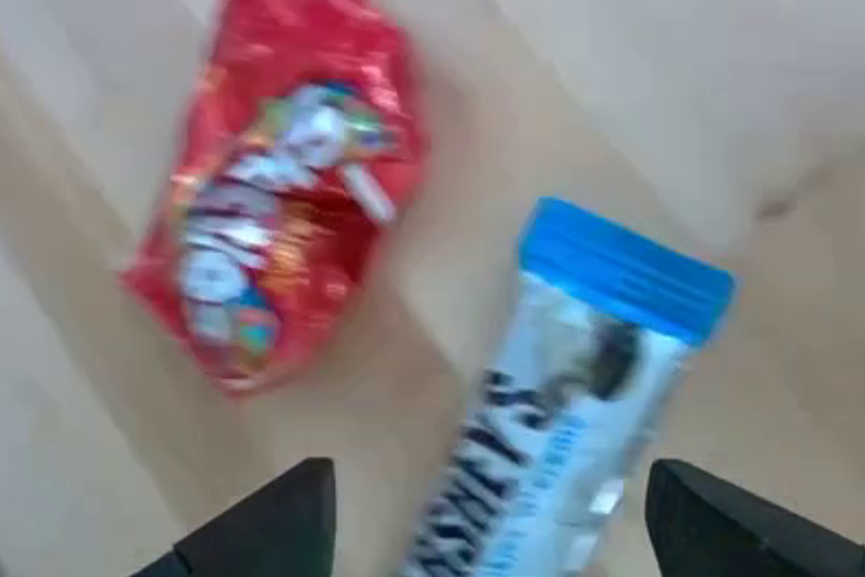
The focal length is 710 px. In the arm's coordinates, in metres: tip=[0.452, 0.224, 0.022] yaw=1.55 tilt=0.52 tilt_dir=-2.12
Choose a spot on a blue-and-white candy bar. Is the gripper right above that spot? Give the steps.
Blue-and-white candy bar: at (539, 449)
Where the gripper would land: (532, 484)
Offset right in the picture ~ 0.001 m
Offset up in the picture ~ 0.005 m
Picture right, in the arm's axes = (cos(yaw), sin(yaw)) = (cos(1.55), sin(1.55)) = (0.021, 1.000)
Picture up, in the arm's axes = (-sin(yaw), cos(yaw)) = (-1.000, 0.021)
Move = offset right * picture right + offset up * picture up = 0.001 * (0.021, 1.000) + 0.005 * (-1.000, 0.021) = (-0.005, 0.001) m
Goal = tip + move = (0.452, 0.224) + (-0.005, 0.001) = (0.447, 0.225) m
Length of the move = sqrt((-0.005)**2 + 0.001**2) = 0.005 m
Lined up (within 0.02 m)? 0.005 < 0.02, so yes
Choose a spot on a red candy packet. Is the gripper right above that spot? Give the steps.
Red candy packet: at (275, 218)
Where the gripper would land: (532, 484)
Offset right in the picture ~ -0.045 m
Offset up in the picture ~ 0.044 m
Picture right, in the arm's axes = (cos(yaw), sin(yaw)) = (cos(1.55), sin(1.55)) = (0.021, 1.000)
Picture up, in the arm's axes = (-sin(yaw), cos(yaw)) = (-1.000, 0.021)
Move = offset right * picture right + offset up * picture up = -0.045 * (0.021, 1.000) + 0.044 * (-1.000, 0.021) = (-0.045, -0.044) m
Goal = tip + move = (0.452, 0.224) + (-0.045, -0.044) = (0.407, 0.180) m
Length of the move = sqrt((-0.045)**2 + (-0.044)**2) = 0.063 m
Lined up (within 0.02 m)? 0.063 >= 0.02, so no
